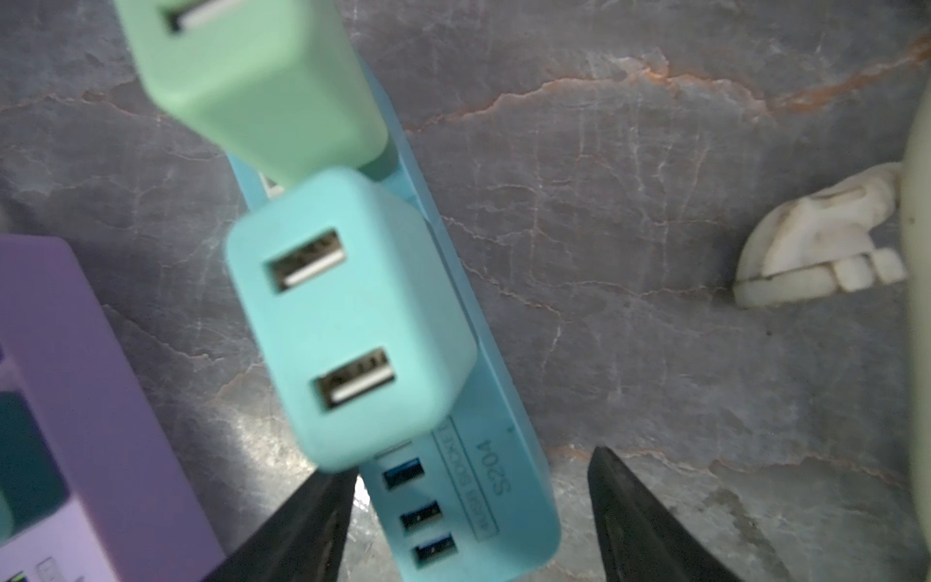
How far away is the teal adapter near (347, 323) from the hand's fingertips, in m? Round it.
The fingertips are 0.07 m from the teal adapter near (347, 323).
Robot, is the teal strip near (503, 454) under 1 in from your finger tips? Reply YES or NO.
YES
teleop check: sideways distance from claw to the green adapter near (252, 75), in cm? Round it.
Maybe 3 cm to the left.
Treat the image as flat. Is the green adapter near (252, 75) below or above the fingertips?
In the image, the green adapter near (252, 75) is above the fingertips.
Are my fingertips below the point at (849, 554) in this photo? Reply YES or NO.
NO.
